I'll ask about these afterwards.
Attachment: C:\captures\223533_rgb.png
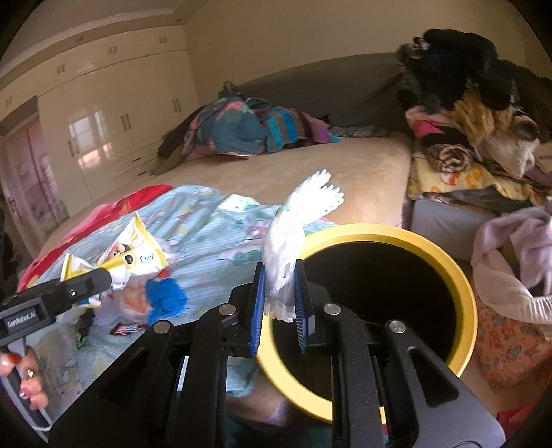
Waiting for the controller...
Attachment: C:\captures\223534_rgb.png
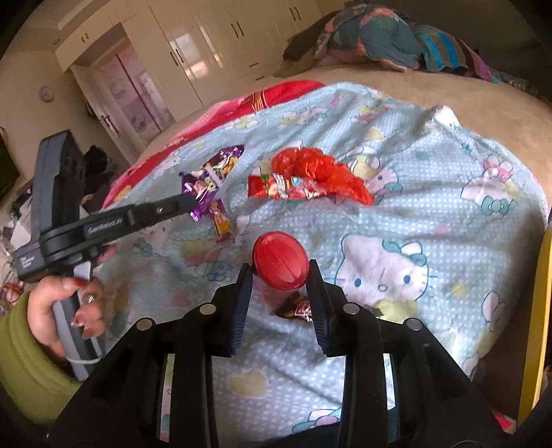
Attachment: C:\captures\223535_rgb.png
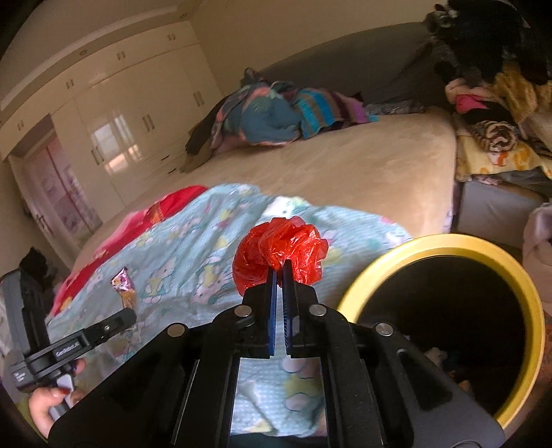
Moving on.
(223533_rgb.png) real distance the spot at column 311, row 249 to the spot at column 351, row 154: 67.7cm.
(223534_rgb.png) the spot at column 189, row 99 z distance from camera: 216.7cm.
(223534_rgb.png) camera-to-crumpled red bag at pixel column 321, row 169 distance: 23.7cm.
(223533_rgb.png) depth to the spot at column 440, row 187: 66.5cm.
